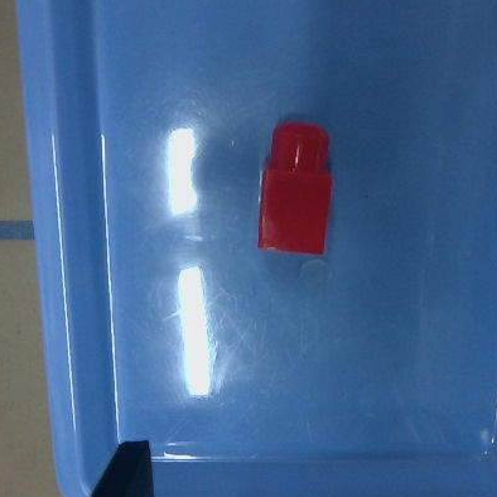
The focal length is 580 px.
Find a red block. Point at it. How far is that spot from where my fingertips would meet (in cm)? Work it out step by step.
Where the fingertips would meet: at (326, 451), depth: about 16.0 cm
Red block: at (295, 188), depth: about 26.5 cm
Forward = object depth - fingertip depth = 26.5 - 16.0 = 10.5 cm
Right of the fingertips: about -0.6 cm
Down from the fingertips: about -8.2 cm
Total distance = sqrt(forward^2 + right^2 + down^2) = sqrt(10.5^2 + (-0.6)^2 + (-8.2)^2) = 13.3 cm
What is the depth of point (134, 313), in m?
0.309
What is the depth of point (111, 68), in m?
0.275
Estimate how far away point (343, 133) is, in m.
0.288
